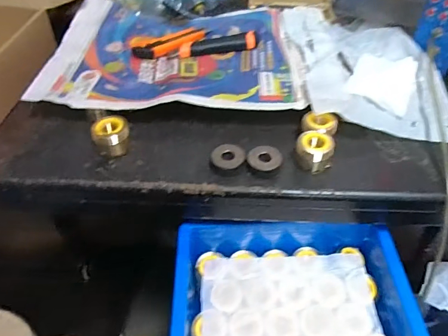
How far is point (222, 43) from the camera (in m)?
0.604
